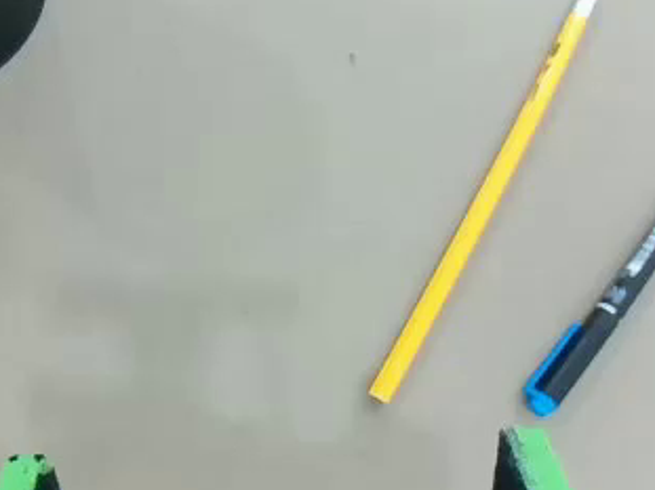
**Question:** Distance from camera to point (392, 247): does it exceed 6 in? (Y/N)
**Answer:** Y

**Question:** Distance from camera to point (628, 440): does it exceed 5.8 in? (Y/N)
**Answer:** Y

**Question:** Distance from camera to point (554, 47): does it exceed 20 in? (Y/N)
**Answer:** N

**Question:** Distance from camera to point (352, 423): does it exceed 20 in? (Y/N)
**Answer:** N

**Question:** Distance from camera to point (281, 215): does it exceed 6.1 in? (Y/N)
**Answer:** Y

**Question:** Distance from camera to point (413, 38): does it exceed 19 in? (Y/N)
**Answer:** N

